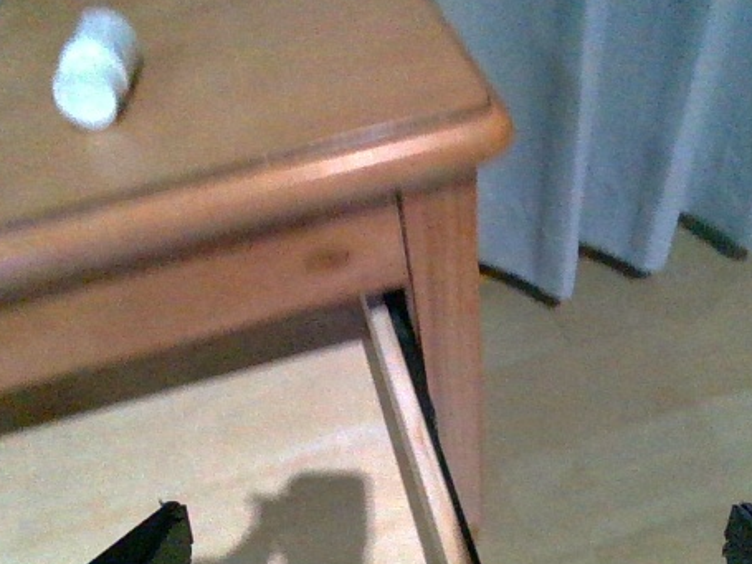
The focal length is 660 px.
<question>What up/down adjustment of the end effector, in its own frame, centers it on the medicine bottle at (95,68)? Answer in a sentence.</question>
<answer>In the gripper's frame, the medicine bottle at (95,68) sits relative to its pointing line, up or down, at 4.4 cm up.</answer>
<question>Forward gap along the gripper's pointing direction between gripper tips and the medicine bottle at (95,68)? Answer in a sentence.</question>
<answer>The approach depth from the fingertips to the medicine bottle at (95,68) is about 25.1 cm.</answer>
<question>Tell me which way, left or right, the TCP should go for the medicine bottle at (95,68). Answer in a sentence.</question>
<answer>Relative to the gripper, the medicine bottle at (95,68) is on the left.</answer>
